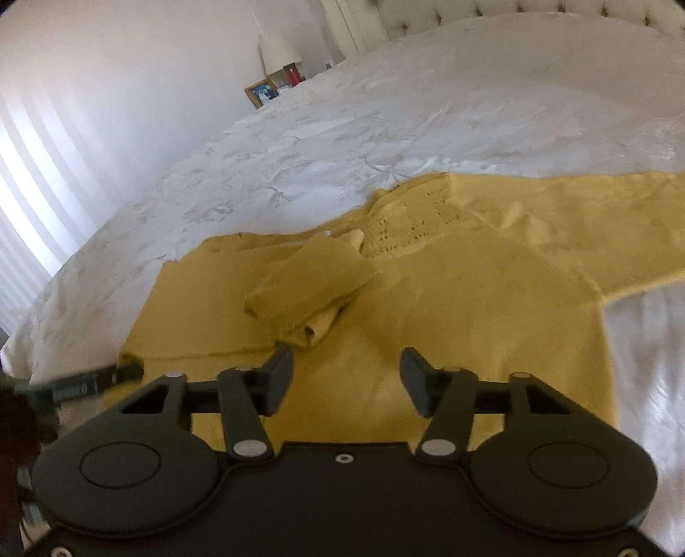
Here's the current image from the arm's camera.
How far is the spot at (504, 390) away from the spot at (257, 344)?
a) 16.6 cm b) 5.6 cm c) 8.1 cm d) 11.6 cm
=> a
Which is more close to camera, the spot at (257, 344) or the spot at (504, 390)?
a) the spot at (504, 390) b) the spot at (257, 344)
=> a
How far away from the viewer does the spot at (448, 331) sit?
a) 16.6 cm b) 10.9 cm c) 25.2 cm
=> a
